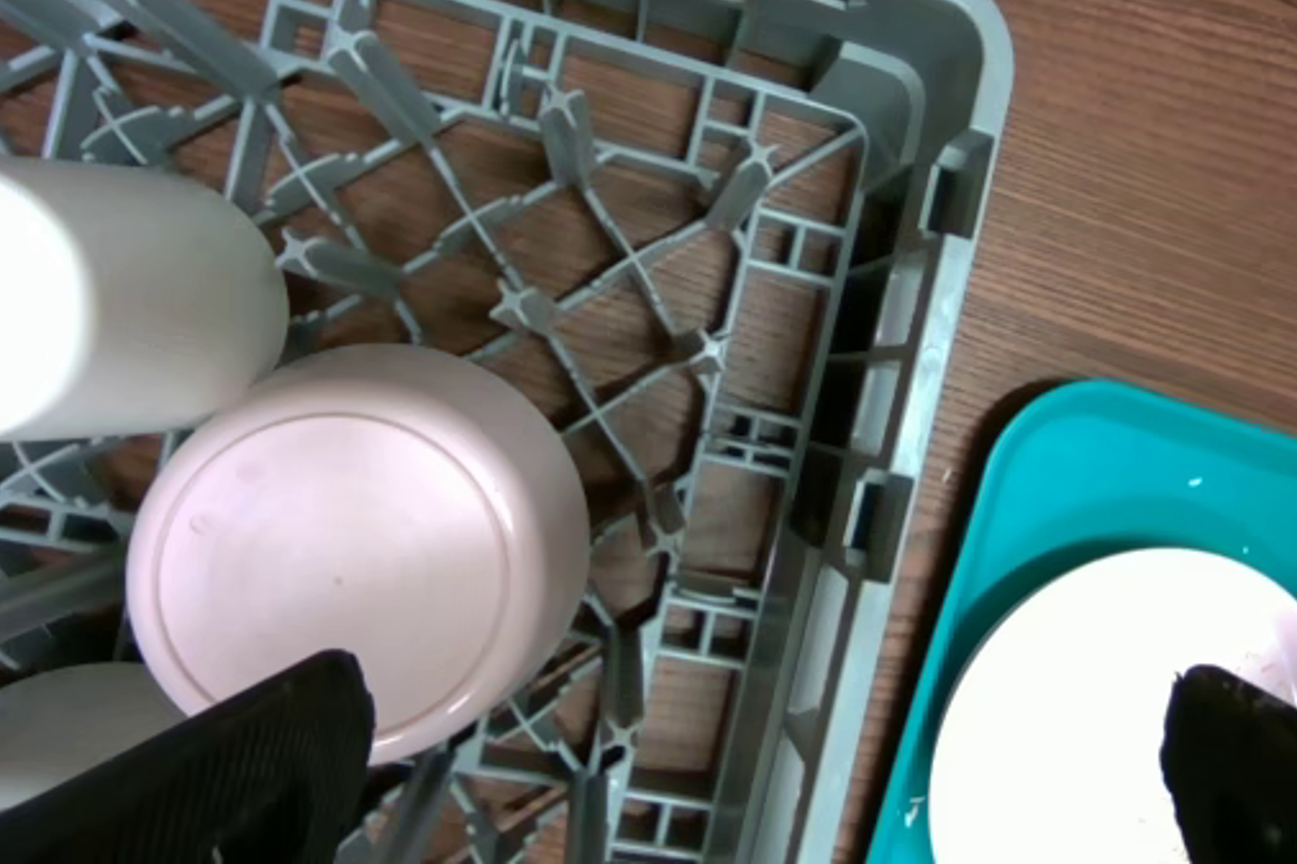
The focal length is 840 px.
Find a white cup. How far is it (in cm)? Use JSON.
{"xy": [116, 301], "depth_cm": 17.4}
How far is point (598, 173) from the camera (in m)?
0.295
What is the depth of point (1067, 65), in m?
0.338
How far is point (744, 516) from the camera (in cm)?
30.9
